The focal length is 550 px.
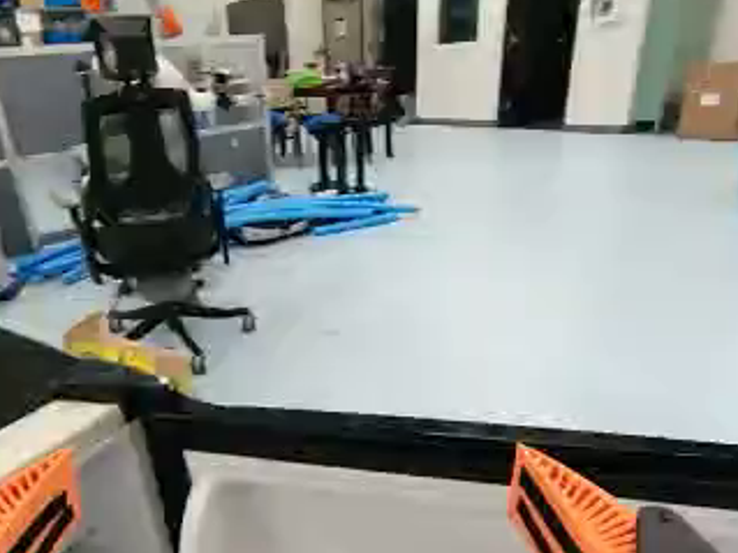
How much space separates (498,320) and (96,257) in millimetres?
1590

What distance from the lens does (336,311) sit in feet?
7.969

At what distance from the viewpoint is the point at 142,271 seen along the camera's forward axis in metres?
1.986

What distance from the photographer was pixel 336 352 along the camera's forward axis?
2064mm

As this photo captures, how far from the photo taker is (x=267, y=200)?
3.678 metres

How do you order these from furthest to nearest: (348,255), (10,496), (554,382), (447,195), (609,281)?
1. (447,195)
2. (348,255)
3. (609,281)
4. (554,382)
5. (10,496)

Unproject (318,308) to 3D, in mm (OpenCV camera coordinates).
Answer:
(-230, 148, 2456)

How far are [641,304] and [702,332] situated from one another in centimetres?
28.0

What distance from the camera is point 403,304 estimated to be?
2.493 meters

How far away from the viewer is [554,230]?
11.299ft

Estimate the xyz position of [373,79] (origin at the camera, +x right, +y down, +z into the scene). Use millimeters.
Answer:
(14, -1873, 5648)

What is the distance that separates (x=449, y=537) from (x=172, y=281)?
6.678 feet

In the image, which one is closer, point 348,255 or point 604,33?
point 348,255

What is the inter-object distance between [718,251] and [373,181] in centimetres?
257.5

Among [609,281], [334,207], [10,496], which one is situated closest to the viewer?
[10,496]

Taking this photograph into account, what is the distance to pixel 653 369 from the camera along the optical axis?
1970 mm

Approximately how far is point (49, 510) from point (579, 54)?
701.4 centimetres

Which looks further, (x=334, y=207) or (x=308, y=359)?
(x=334, y=207)

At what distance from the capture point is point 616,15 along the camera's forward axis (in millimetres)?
6065

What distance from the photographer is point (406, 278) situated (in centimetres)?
276.3

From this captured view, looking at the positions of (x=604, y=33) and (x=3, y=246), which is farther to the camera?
(x=604, y=33)

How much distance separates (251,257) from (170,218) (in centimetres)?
117.4

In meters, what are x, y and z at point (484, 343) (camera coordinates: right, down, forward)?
(0.424, 0.258, 2.134)
